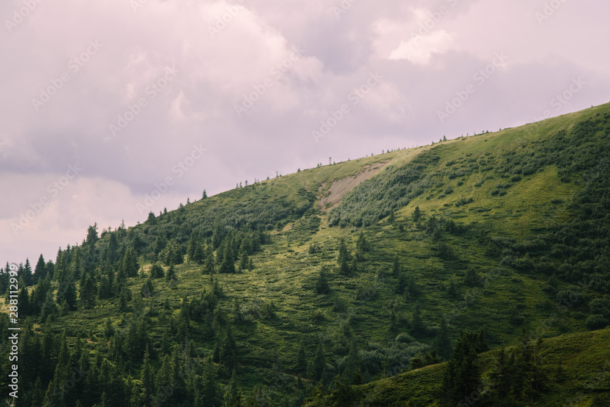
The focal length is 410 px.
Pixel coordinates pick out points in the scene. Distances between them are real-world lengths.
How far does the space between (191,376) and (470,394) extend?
49189mm

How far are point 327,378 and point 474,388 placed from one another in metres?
38.1

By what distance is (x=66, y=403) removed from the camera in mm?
65375

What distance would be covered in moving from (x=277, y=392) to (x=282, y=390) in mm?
1240

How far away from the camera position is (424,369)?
53.8 metres

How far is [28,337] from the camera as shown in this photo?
7438 cm

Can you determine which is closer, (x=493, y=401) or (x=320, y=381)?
(x=493, y=401)

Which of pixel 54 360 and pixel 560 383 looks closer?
pixel 560 383

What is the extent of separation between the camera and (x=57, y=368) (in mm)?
68875

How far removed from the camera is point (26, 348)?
7212 centimetres

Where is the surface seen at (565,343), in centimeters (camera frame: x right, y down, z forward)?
(3097, 1666, 4897)

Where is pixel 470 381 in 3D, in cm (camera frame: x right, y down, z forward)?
(1733, 1871, 4331)

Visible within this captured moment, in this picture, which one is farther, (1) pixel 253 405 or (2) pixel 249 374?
(2) pixel 249 374

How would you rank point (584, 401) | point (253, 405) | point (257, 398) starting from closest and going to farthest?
point (584, 401)
point (253, 405)
point (257, 398)

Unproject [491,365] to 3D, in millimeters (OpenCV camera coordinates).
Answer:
(21945, 19107, 48562)

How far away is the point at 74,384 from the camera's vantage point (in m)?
67.2

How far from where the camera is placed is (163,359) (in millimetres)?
75250

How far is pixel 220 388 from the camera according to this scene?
233ft

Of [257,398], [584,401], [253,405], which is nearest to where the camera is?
[584,401]

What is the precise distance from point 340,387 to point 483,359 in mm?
18121

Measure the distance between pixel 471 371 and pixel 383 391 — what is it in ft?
38.7

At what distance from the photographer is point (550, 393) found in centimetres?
4150

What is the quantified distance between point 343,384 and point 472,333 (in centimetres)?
1889
